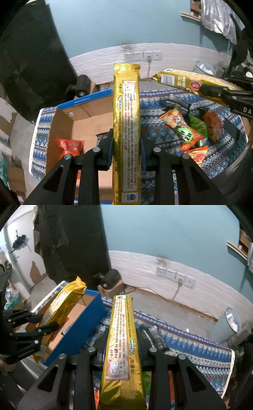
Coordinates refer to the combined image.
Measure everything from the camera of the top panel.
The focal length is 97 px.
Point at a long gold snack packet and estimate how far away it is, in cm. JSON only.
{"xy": [126, 119], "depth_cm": 10.6}
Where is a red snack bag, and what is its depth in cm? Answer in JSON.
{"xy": [71, 146], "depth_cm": 25.6}
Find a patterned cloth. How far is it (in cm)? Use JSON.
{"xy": [158, 134], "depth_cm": 29.5}
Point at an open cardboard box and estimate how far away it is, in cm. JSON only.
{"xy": [88, 123], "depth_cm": 36.2}
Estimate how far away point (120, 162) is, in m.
0.088
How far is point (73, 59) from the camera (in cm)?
71.8
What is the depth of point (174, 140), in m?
0.281
